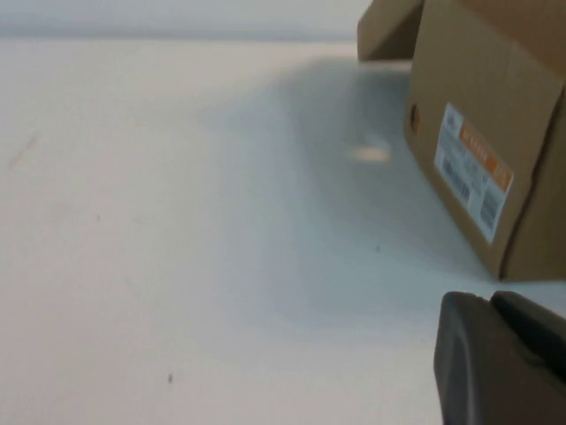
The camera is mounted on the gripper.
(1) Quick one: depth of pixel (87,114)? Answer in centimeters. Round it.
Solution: about 54 cm
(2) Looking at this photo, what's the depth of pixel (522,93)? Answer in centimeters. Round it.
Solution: about 32 cm
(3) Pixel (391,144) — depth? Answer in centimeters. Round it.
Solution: about 50 cm
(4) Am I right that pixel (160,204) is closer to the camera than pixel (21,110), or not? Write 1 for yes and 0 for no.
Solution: 1
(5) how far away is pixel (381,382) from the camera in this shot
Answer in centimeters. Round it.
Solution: about 29 cm
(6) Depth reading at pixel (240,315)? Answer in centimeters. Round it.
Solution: about 33 cm
